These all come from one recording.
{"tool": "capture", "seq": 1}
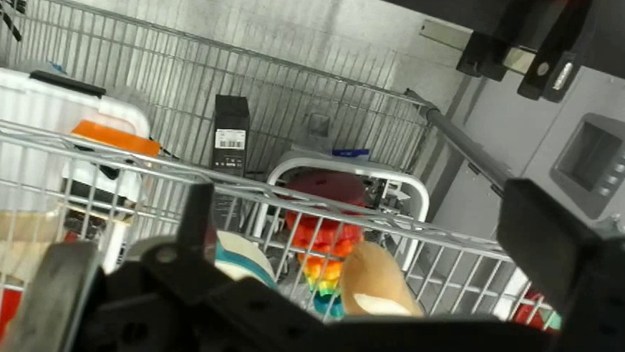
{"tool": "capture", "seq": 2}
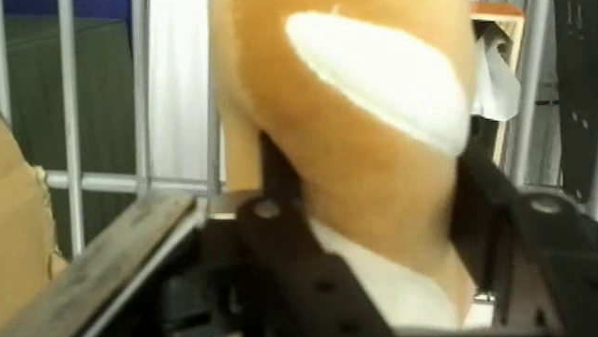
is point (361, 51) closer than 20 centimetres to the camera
yes
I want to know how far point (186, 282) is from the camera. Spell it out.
eleven centimetres
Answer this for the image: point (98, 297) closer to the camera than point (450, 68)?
yes
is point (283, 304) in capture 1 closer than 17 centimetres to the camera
yes
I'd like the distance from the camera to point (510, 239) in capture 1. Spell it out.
sixteen centimetres
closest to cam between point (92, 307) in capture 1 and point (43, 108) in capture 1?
point (92, 307) in capture 1
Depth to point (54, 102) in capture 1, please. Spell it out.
eighty-four centimetres
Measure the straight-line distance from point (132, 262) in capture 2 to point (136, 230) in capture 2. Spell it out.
one centimetre
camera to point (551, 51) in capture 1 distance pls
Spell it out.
thirty-eight centimetres
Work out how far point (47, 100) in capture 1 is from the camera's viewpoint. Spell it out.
eighty-four centimetres
